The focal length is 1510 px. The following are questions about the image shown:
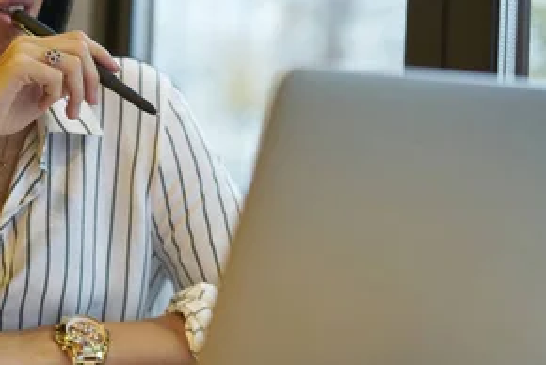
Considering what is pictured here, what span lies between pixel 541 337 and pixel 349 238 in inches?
6.4

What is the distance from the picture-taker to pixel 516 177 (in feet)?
2.78

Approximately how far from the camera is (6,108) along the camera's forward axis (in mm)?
1428

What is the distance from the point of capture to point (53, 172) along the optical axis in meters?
1.63

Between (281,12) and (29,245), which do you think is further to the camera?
(281,12)

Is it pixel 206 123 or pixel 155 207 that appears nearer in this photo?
pixel 155 207

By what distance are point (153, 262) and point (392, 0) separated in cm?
42

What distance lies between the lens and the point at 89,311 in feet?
5.34

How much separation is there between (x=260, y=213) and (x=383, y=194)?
0.23ft

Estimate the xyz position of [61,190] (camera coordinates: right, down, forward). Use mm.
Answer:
(-229, 9, 1625)

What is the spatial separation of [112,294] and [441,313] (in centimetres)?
83

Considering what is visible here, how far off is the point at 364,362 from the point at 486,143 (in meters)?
0.14

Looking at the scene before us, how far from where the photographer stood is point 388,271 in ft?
2.74

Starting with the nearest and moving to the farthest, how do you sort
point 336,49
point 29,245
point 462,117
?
point 462,117 < point 29,245 < point 336,49

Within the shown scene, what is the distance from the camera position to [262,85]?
2155mm

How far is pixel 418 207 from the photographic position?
826 millimetres

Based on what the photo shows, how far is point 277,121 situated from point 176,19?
1623 mm

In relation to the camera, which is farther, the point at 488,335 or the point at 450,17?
the point at 450,17

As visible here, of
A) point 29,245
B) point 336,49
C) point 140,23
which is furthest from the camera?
point 140,23

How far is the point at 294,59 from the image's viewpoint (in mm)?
2060

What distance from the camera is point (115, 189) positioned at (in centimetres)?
167

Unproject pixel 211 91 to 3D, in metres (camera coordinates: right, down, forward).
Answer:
(-0.09, -0.14, 2.27)

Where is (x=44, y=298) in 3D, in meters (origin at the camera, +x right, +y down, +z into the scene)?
(-0.24, 0.12, 1.57)
